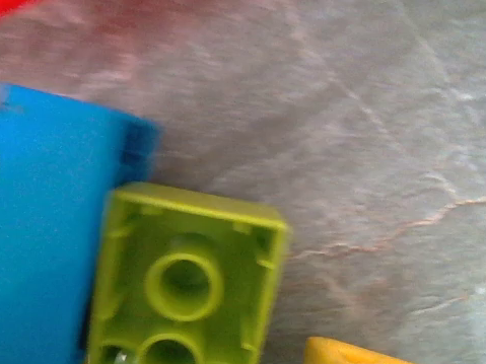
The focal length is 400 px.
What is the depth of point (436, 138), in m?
0.085
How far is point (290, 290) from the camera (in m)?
0.093
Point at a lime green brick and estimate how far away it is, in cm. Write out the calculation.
Position in the image: (161, 238)
Opposite edges: (92, 314), (261, 345)
Apparent span = sqrt((261 - 92)^2 + (345 - 314)^2) = 172 px
Real span ≈ 3.0 cm
Distance from the camera = focal length * real span / apparent span = 400 * 3.0 / 172 = 7.0 cm
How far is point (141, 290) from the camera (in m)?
0.077
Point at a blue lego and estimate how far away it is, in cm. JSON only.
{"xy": [64, 150], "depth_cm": 6.0}
